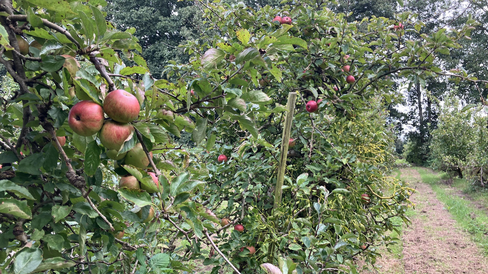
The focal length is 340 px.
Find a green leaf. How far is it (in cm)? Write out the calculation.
Pixel: (54, 264)
Edges: (33, 270), (75, 263)
Apparent size = sqrt((75 - 33)^2 + (270 - 263)^2) = 43 px
Actual size: about 8.0 cm
Depth = focal length * actual size / apparent size = 340 * 8.0 / 43 = 63.3 cm
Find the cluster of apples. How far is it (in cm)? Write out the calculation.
Pixel: (113, 133)
Edges: (92, 101), (153, 216)
Apparent size = sqrt((153 - 92)^2 + (216 - 101)^2) = 130 px
Actual size: about 25.1 cm
Depth = focal length * actual size / apparent size = 340 * 25.1 / 130 = 65.6 cm
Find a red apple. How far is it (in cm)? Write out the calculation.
Pixel: (121, 106)
Edges: (105, 98), (138, 114)
Apparent size = sqrt((138 - 105)^2 + (114 - 98)^2) = 37 px
Actual size: about 7.1 cm
Depth = focal length * actual size / apparent size = 340 * 7.1 / 37 = 65.2 cm
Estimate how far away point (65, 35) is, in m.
0.696
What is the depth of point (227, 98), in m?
0.853
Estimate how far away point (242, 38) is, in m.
0.895
